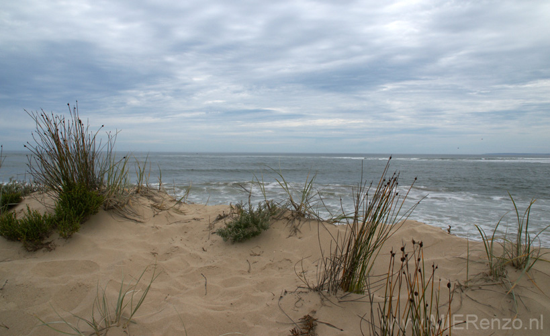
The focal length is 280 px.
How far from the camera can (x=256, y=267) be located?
11.0 ft

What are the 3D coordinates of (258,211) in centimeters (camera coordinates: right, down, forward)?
(-25, 65, 423)

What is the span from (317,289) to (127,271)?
80.1 inches

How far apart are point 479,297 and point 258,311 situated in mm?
1853

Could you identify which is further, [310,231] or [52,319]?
[310,231]

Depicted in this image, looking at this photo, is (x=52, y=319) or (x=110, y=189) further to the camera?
(x=110, y=189)

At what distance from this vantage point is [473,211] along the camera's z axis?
24.8 feet

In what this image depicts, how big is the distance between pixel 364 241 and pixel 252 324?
1.11 metres

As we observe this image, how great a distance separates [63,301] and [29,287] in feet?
1.38

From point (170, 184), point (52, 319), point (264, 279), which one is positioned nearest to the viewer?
point (52, 319)

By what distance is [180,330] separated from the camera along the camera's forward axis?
85.6 inches

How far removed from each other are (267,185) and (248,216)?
8.25 metres

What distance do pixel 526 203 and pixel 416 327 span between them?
10200mm

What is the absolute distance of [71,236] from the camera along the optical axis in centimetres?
360

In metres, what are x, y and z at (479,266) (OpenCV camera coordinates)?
(2.01, 0.97, 2.77)

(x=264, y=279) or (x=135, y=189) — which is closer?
(x=264, y=279)

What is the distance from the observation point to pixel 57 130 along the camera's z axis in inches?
152

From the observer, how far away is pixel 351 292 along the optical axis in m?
2.40

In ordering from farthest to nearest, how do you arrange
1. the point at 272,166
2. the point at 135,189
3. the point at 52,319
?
1. the point at 272,166
2. the point at 135,189
3. the point at 52,319

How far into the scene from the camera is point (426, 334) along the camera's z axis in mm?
1578

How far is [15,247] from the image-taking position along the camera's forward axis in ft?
10.9

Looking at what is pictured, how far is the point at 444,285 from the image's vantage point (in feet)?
8.25

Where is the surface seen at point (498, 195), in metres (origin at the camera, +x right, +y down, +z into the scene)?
(8.33, 1.04, 10.50)
